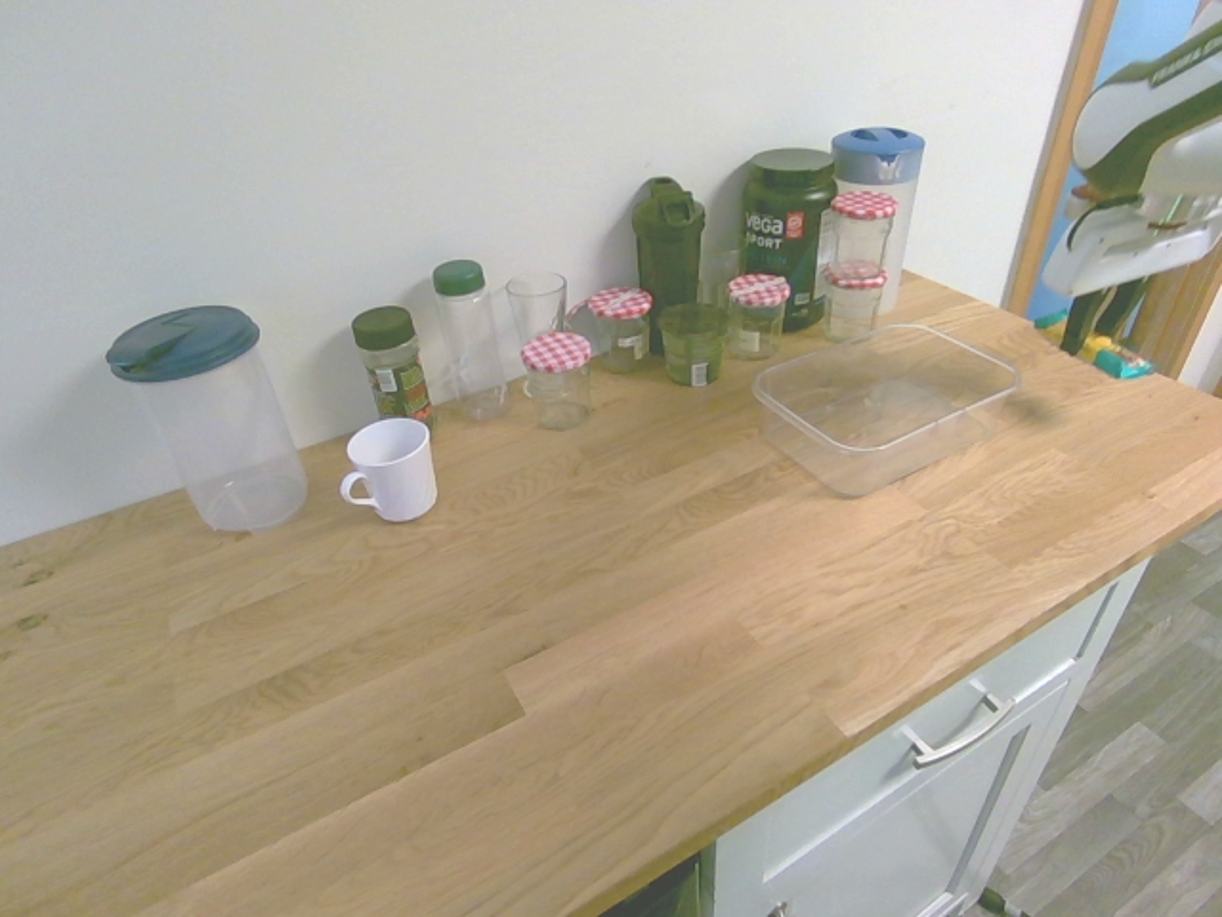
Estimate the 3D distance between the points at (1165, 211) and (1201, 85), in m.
0.226
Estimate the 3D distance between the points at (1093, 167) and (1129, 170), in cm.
2.8
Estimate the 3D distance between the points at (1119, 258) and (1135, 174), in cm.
17.1
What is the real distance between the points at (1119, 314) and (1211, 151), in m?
0.275
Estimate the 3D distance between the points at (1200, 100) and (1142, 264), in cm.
29.2
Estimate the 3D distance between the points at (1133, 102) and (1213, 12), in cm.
14.5
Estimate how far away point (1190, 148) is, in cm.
57.5
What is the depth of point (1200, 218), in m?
0.700
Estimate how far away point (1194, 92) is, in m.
0.511
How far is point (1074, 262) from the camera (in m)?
0.727
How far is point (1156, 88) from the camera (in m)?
0.545
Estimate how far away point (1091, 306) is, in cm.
79.2
